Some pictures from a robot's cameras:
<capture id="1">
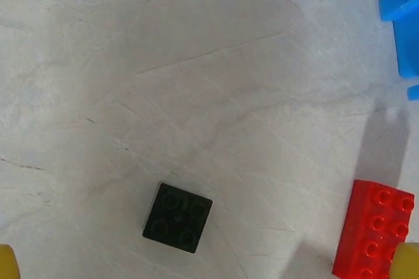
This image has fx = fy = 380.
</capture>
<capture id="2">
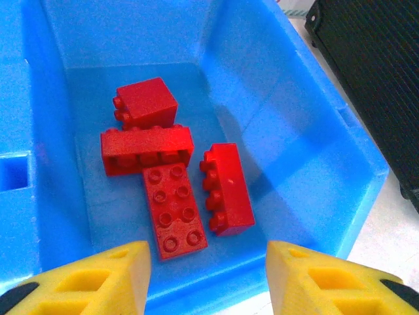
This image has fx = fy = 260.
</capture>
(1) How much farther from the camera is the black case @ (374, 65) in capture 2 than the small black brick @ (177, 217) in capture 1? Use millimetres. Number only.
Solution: 57
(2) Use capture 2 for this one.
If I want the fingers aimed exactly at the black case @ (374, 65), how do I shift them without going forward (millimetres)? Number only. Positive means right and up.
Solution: 178, 42
